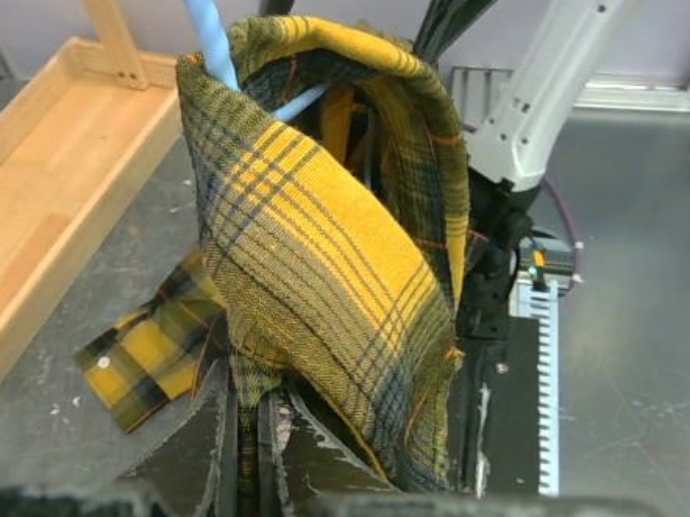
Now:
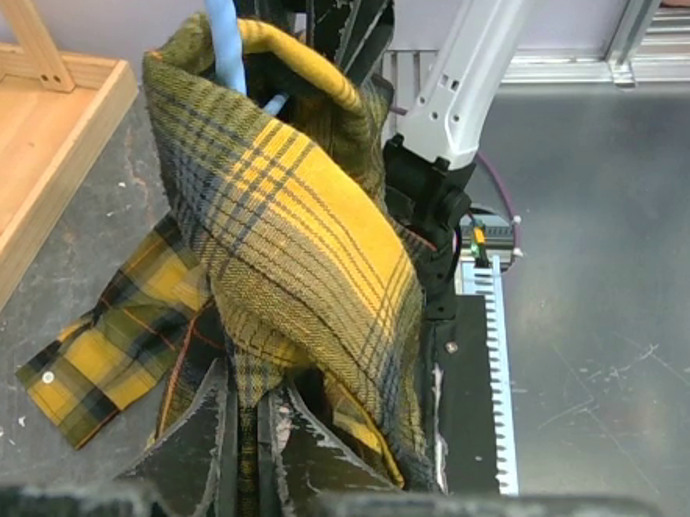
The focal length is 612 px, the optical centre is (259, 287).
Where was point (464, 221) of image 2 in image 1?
[524, 242]
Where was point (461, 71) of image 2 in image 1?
[533, 94]
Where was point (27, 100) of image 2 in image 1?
[103, 95]
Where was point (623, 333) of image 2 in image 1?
[682, 370]
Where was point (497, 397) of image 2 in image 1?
[544, 422]
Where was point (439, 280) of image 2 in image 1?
[494, 300]
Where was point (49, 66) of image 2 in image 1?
[126, 63]
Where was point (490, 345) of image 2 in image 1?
[541, 370]
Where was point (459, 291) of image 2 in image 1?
[514, 312]
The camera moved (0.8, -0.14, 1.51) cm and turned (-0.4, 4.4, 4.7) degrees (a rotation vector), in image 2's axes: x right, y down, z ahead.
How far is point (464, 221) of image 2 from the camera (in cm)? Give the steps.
In image 1: (524, 242)
Lens distortion: small
With the camera's turn undone = (524, 242) rotated by (0.4, -4.4, -4.7) degrees = (466, 220)
Shift in x = 466 − 464 = 2 px, too small to triangulate
Depth by eye ≈ 67.9 cm
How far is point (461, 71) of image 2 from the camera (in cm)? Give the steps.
In image 1: (533, 94)
Lens distortion: small
With the camera's turn undone = (533, 94) rotated by (0.4, -4.4, -4.7) degrees = (463, 76)
Shift in y = 76 − 71 = 5 px, too small to triangulate
Depth by eye ≈ 49.1 cm
